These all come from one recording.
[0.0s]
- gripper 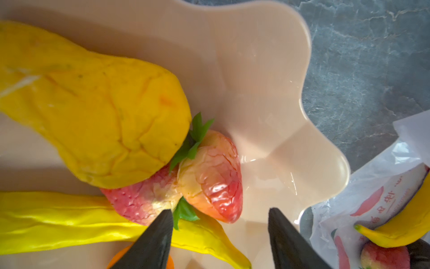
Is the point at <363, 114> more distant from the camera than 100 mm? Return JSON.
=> {"value": true}
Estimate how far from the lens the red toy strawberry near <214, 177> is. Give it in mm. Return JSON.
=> {"value_mm": 93}
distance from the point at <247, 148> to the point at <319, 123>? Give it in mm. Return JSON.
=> {"value_mm": 94}
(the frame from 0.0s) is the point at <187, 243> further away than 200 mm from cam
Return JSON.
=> {"value": false}
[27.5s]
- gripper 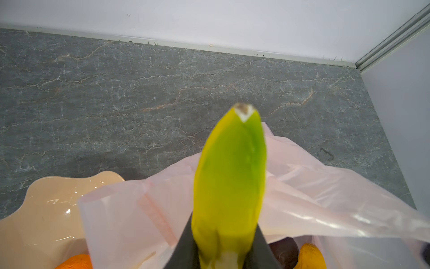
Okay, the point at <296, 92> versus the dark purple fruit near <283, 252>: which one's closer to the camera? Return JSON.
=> {"value": "dark purple fruit near <283, 252>"}
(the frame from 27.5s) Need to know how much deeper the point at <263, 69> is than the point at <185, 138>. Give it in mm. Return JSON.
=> {"value_mm": 108}
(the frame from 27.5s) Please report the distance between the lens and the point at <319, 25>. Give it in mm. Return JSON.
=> {"value_mm": 455}
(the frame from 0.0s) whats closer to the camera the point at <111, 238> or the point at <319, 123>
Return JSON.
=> {"value": "point at <111, 238>"}
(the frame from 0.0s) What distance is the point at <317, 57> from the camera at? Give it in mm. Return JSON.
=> {"value_mm": 146}
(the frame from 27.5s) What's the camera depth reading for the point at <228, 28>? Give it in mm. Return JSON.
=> {"value_mm": 434}
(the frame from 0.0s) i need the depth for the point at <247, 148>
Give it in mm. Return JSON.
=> {"value_mm": 141}
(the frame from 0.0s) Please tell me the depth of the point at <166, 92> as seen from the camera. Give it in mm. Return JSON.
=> {"value_mm": 70}
